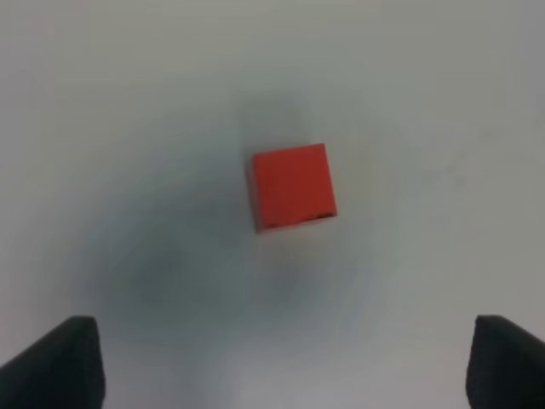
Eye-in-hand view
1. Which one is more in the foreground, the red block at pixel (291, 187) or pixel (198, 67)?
the red block at pixel (291, 187)
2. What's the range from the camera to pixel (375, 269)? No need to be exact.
33 cm
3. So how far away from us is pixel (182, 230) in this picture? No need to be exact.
32 cm
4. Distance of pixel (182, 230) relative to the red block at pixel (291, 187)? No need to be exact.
8 cm
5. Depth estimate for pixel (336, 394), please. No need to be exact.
31 cm
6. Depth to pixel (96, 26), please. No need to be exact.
34 cm
